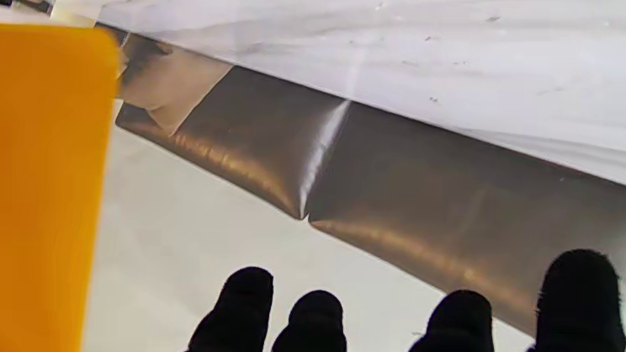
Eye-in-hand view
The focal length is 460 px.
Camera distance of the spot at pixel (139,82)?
77.8 cm.
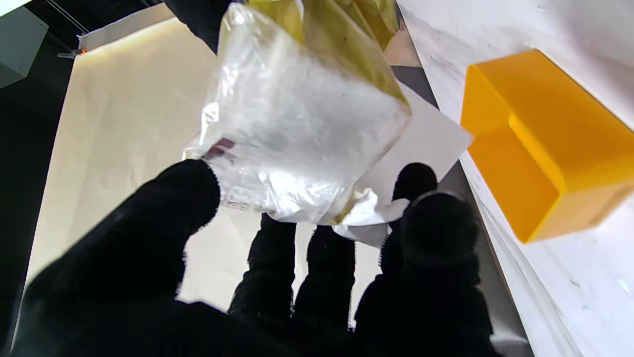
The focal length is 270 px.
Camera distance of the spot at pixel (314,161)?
9.6 cm.
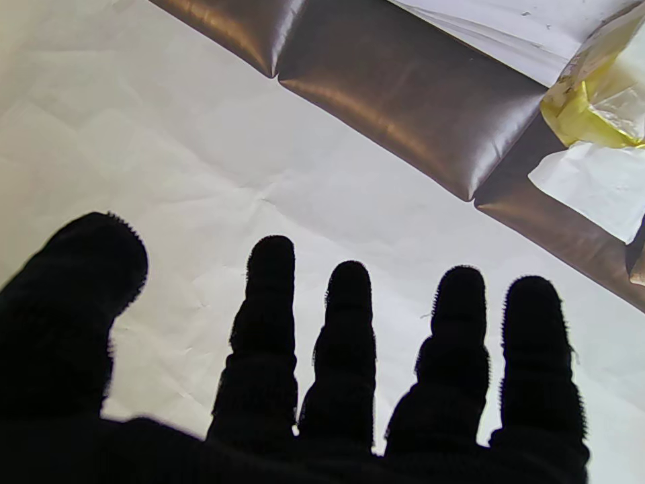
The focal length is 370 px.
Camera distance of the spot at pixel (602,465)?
63.4 cm.
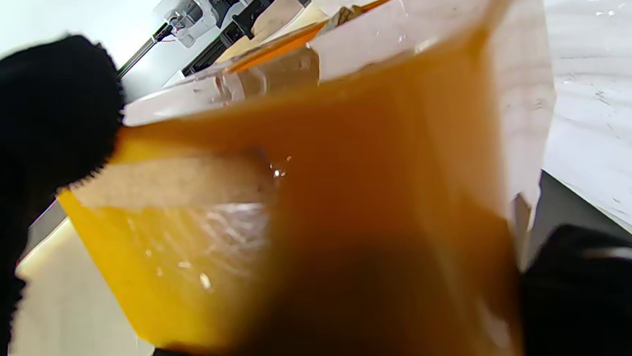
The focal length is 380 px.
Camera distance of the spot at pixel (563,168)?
50.5 cm.
